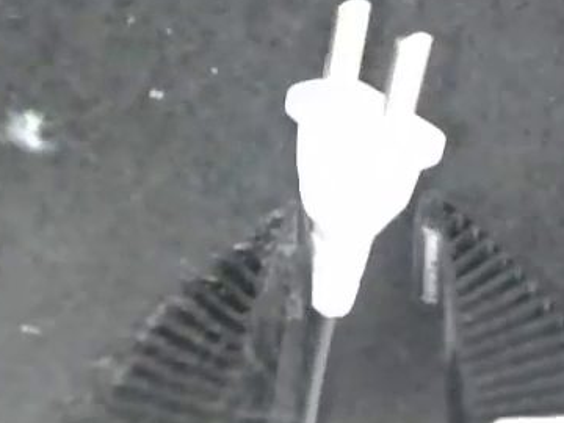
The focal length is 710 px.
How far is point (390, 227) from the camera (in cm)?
12.3
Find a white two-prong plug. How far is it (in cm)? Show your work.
Position in the image: (356, 151)
Edges: (296, 164), (443, 144)
Apparent size = √((443 − 296)² + (164 − 144)²) = 148 px
Actual size ≈ 2.4 cm
Depth = focal length × actual size ÷ apparent size = 710 × 2.4 ÷ 148 = 11.5 cm
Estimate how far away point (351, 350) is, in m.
0.134
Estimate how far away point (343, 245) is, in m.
0.116
